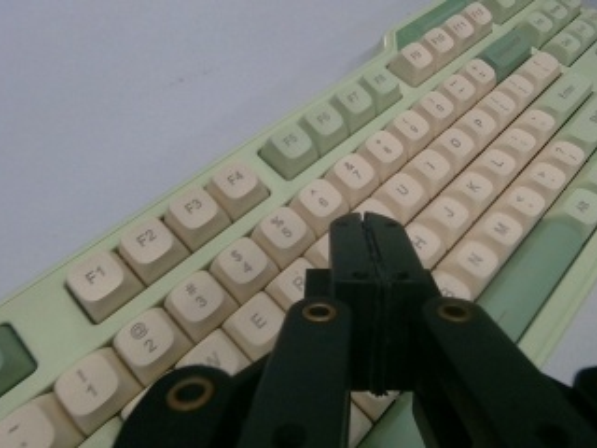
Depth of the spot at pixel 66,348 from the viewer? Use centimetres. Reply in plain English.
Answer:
The spot at pixel 66,348 appears at a camera distance of 12.9 centimetres.
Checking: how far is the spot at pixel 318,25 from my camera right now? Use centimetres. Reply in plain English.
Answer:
The distance between the lens and the spot at pixel 318,25 is 27.6 centimetres.
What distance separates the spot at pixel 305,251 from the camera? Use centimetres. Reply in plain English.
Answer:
The spot at pixel 305,251 lies at roughly 14.8 centimetres from the camera.
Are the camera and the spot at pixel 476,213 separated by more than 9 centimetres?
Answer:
Yes.
